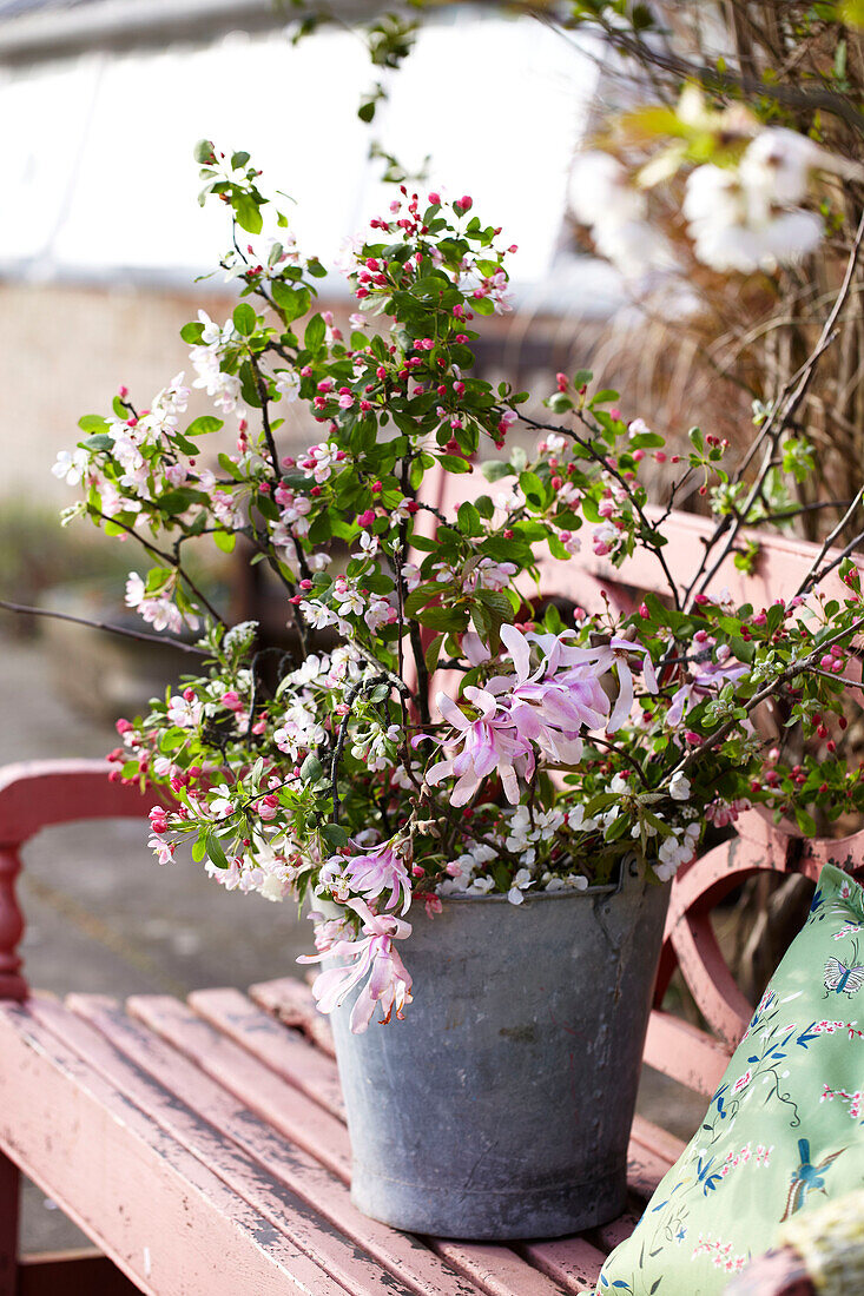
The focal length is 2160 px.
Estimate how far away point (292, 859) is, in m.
1.596
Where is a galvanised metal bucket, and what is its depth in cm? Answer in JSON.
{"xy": [506, 1065], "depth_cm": 168.9}
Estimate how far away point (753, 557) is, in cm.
191.4
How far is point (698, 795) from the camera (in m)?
1.692
